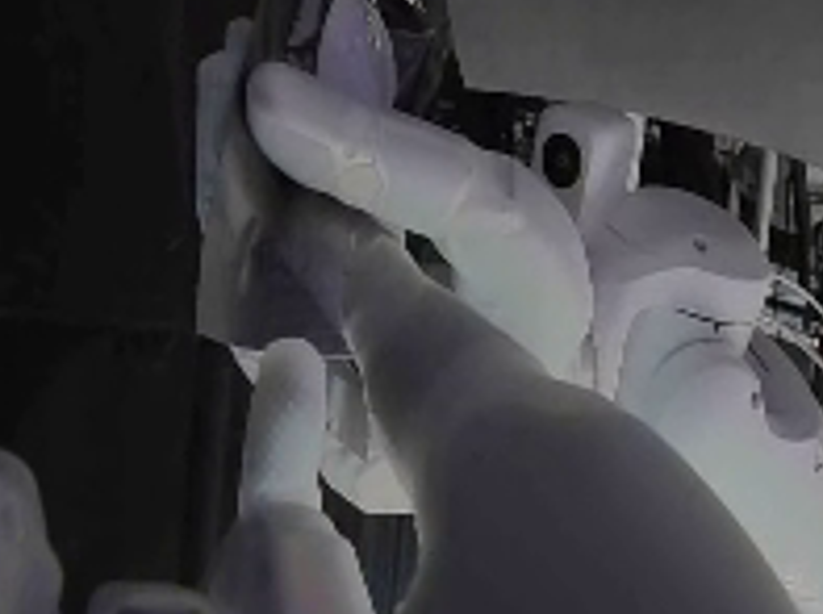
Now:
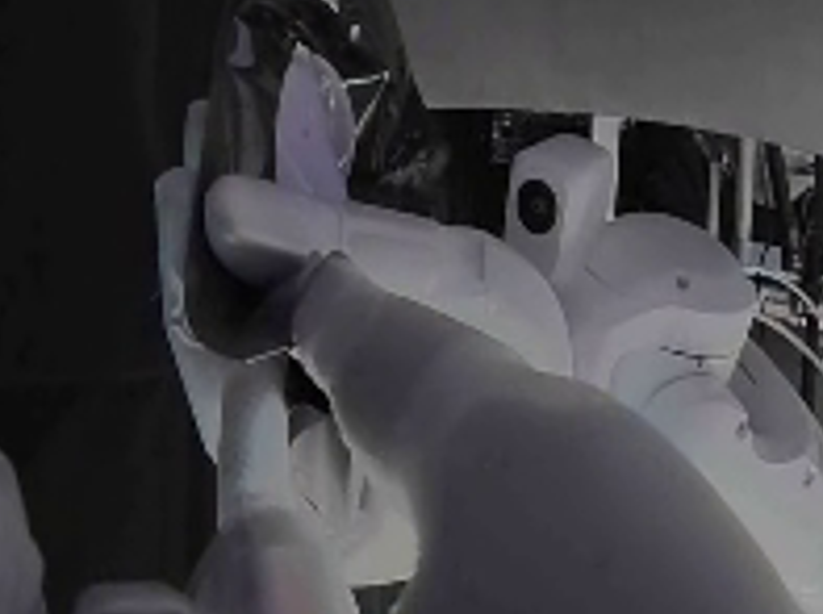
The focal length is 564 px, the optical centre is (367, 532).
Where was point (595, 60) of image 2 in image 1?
[628, 55]
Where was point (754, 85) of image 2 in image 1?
[785, 95]
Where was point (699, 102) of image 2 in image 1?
[728, 107]
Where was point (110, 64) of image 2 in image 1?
[144, 10]
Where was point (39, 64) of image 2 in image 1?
[74, 1]
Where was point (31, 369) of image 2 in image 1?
[45, 304]
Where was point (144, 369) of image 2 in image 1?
[157, 319]
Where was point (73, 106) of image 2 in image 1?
[104, 47]
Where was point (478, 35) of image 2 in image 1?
[515, 16]
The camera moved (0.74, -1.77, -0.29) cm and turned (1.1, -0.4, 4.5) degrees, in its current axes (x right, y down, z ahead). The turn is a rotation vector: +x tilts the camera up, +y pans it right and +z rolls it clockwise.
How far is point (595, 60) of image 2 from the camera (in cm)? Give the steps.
Match in image 1: (628, 55)
Lens distortion: too large to triangulate
Estimated depth ≈ 47.4 cm
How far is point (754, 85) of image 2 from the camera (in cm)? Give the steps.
Match in image 1: (785, 95)
Lens distortion: too large to triangulate
Estimated depth ≈ 41.6 cm
